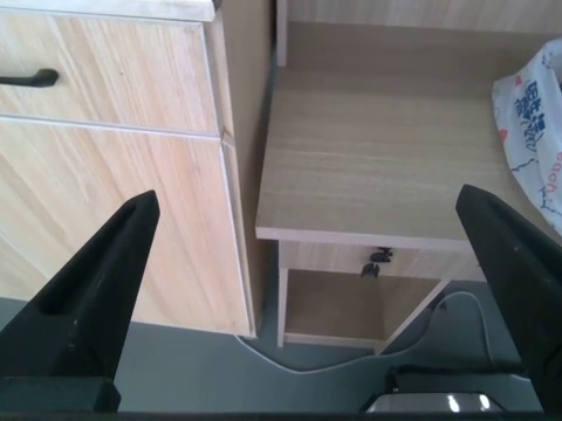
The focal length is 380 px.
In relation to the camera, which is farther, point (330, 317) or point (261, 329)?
point (261, 329)

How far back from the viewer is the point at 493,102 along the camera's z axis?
0.622m

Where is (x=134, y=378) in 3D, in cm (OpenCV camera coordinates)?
(-40.3, 45.8, 103.9)

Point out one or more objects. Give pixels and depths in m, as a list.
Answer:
- bag (552, 152): 0.472 m

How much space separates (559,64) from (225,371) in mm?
980

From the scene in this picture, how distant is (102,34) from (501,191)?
508mm

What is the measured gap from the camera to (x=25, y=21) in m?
0.329

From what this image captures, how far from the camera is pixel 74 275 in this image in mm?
91

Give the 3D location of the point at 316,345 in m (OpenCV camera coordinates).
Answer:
(0.096, 0.384, 1.106)

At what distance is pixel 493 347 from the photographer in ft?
3.687

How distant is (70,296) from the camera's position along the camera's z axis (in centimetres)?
8.8

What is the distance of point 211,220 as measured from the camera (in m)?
0.561

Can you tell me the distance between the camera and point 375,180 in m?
0.534

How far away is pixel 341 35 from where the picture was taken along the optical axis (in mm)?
729

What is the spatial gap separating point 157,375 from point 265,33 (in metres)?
0.912

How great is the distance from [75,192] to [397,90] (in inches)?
20.40

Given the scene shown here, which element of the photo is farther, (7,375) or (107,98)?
(107,98)

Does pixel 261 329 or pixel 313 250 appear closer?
pixel 313 250
